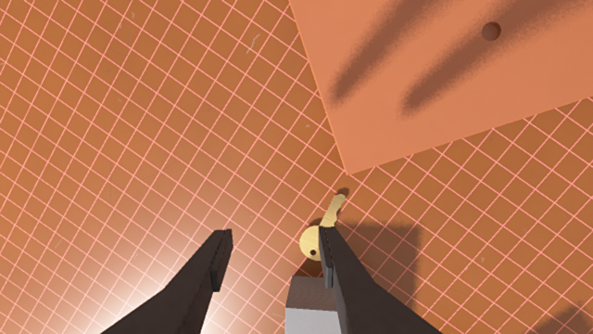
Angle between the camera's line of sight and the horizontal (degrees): 81°
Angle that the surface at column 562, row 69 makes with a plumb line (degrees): 90°
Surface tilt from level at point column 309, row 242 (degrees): 0°
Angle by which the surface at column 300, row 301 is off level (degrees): 90°
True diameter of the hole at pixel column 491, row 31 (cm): 1 centimetre
